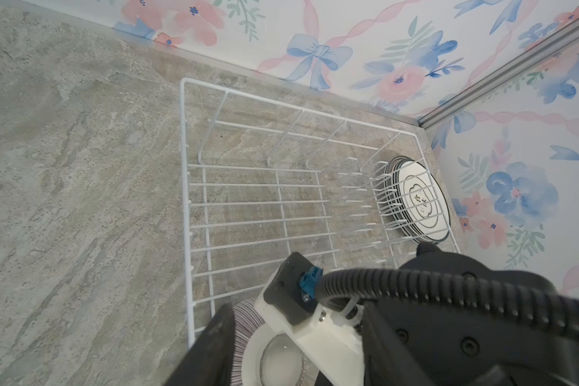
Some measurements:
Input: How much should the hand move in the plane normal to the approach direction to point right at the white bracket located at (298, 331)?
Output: Right 0.1 centimetres; down 8.0 centimetres.
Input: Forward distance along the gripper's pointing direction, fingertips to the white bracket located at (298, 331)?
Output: 4.8 centimetres.
